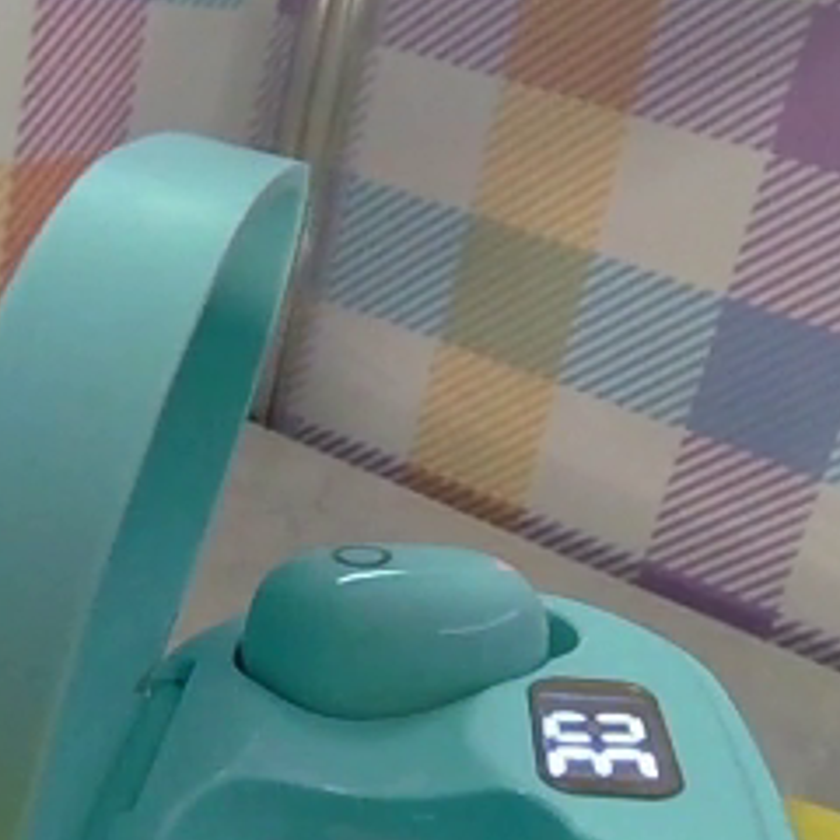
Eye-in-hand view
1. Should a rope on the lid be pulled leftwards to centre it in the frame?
no
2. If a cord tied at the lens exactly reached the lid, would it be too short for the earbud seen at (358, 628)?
yes
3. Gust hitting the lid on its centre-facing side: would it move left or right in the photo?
left
